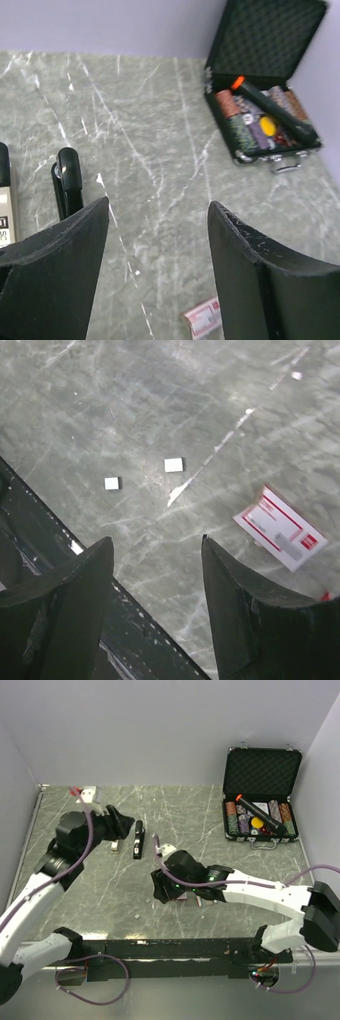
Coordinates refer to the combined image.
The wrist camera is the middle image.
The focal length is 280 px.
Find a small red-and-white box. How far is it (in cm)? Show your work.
Pixel: (280, 528)
Endpoints: (252, 504), (310, 556)
Apparent size = sqrt((310 - 252)^2 + (556 - 504)^2) = 78 px
True size ≈ 6.3 cm
Depth = focal length * true size / apparent size = 280 * 6.3 / 78 = 22.6 cm
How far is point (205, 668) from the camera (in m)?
0.28
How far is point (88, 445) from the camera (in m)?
0.29
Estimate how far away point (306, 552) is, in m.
0.23
